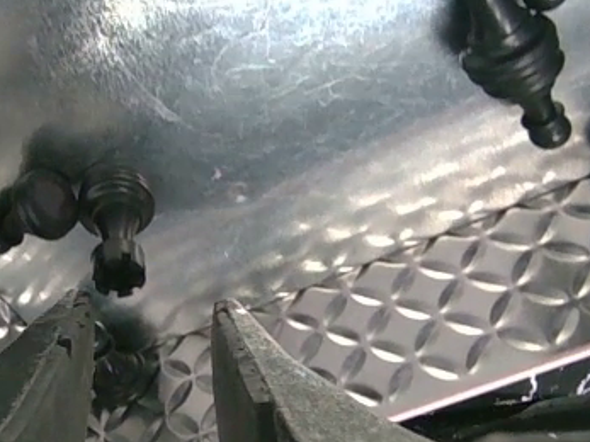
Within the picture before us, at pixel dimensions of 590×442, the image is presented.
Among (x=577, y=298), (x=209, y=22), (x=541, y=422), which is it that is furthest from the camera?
(x=541, y=422)

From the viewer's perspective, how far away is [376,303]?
0.601 ft

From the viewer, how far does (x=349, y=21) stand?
0.151 m

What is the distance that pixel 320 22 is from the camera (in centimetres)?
14.9

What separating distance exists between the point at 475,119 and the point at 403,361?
0.056 metres

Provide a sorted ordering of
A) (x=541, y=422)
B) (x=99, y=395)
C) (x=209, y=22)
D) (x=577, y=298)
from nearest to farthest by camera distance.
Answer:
(x=209, y=22)
(x=577, y=298)
(x=99, y=395)
(x=541, y=422)

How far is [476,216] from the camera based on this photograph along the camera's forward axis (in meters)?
0.191

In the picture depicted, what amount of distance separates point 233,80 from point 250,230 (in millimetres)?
41

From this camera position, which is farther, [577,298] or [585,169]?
[585,169]

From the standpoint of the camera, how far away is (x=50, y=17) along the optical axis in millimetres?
136

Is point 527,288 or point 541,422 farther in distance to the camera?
point 541,422

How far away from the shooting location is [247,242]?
7.16 inches

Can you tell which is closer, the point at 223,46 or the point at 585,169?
the point at 223,46

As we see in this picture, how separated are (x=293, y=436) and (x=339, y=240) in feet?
0.359

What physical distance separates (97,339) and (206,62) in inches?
3.02

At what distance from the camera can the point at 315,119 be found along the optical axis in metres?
0.164

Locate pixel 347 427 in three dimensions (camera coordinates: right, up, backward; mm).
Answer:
(6, -23, -84)

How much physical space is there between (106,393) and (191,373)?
0.91 inches

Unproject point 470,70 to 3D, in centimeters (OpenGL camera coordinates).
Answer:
(3.4, 3.0, -15.4)

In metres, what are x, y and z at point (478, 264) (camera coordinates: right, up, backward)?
(0.041, -0.010, -0.181)

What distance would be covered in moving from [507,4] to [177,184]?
0.249 ft

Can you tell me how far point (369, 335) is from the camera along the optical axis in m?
0.176

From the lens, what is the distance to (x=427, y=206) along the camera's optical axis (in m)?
0.186
